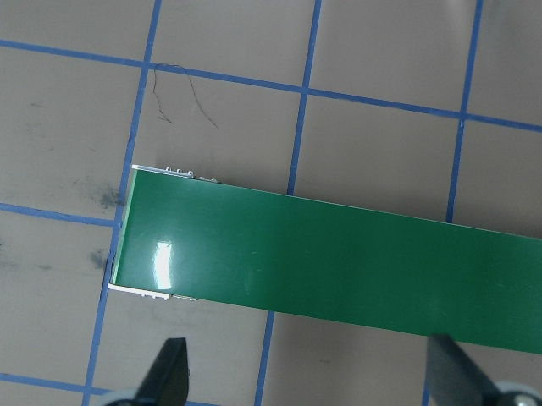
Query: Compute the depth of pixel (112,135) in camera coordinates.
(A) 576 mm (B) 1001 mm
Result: A
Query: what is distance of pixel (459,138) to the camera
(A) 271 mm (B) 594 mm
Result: B
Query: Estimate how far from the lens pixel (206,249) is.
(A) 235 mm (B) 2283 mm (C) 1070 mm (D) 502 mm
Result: D
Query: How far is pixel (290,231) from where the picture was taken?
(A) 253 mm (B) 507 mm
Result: B
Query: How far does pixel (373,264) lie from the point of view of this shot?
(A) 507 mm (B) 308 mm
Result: A
